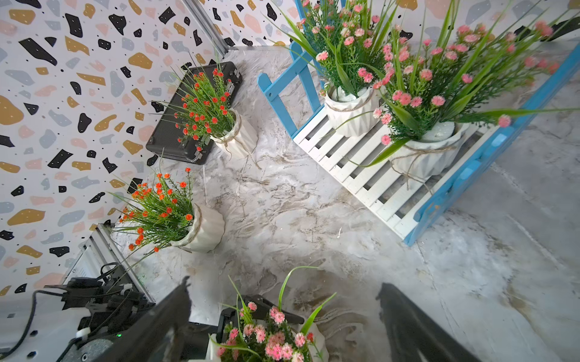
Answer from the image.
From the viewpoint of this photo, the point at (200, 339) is 24.3 cm away.
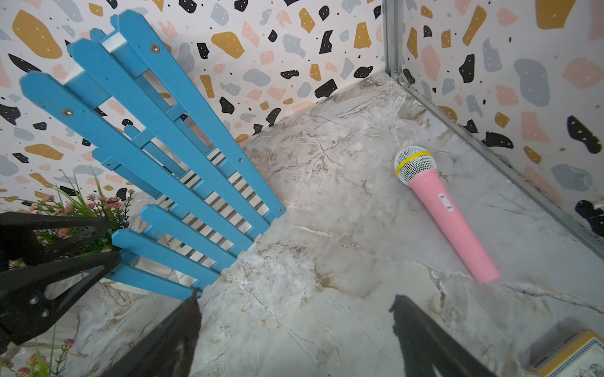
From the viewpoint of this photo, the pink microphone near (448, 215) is 25.2 cm away.
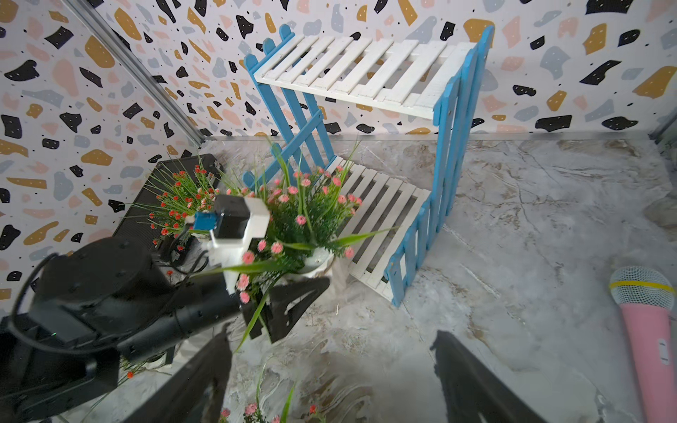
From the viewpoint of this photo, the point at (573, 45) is 38.9 cm away.
